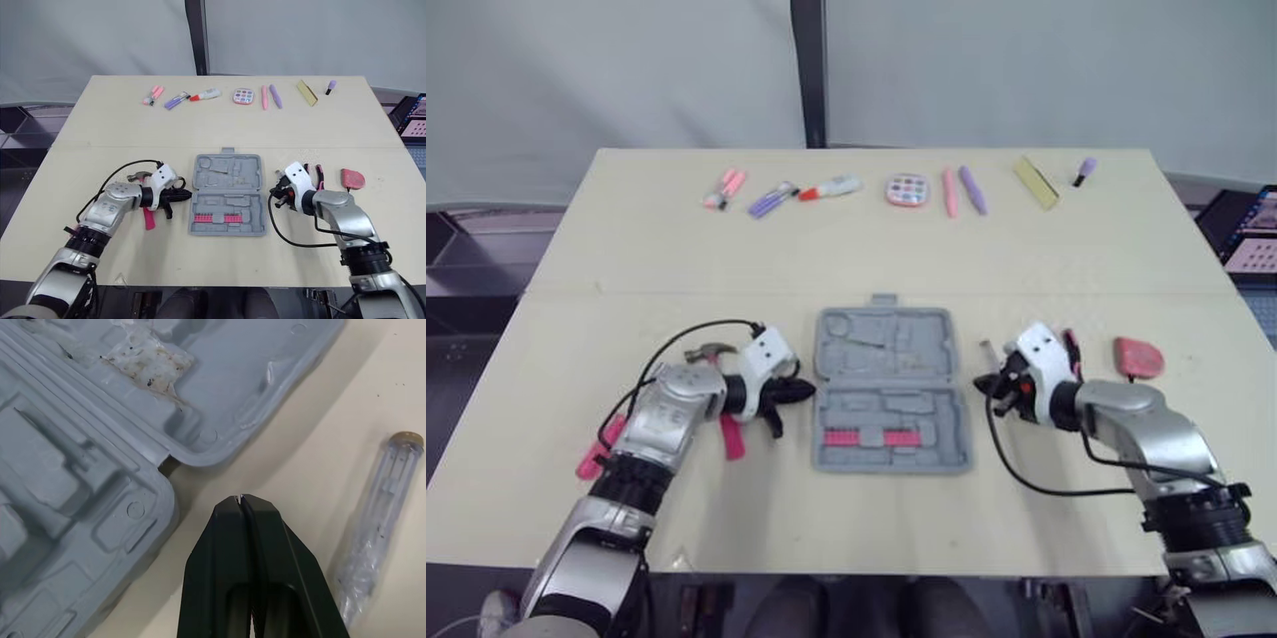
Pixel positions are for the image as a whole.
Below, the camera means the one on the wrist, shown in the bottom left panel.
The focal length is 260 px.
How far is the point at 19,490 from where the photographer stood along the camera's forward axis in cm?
12.0

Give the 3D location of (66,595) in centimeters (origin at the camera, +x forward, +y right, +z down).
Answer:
(10.4, -6.0, 4.7)

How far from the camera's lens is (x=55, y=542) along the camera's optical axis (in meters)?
0.112

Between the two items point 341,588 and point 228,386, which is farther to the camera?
point 228,386

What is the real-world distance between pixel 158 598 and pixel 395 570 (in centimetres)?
9.8

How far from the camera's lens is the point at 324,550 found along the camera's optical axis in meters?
0.111

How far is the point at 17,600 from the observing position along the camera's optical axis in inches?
4.16

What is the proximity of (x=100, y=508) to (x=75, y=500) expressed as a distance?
0.036 feet

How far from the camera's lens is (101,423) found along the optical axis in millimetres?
117

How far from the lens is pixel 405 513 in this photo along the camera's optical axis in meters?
0.112

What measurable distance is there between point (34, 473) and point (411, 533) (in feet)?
0.541

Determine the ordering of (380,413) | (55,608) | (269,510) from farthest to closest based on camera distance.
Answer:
(380,413) → (55,608) → (269,510)

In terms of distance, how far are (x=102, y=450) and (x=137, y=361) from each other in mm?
59

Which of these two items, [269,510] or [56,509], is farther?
[56,509]

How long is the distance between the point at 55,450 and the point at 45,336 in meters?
0.092

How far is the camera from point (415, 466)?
0.384 feet

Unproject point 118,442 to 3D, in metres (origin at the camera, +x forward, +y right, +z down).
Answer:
(0.113, -0.042, -0.016)

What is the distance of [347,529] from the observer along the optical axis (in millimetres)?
112

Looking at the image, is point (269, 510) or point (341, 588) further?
point (341, 588)

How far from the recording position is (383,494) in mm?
115

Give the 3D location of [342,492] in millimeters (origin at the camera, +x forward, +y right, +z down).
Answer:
(118, 57, 6)

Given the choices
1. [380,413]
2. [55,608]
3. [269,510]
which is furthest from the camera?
[380,413]

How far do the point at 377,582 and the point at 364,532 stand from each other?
0.065 ft
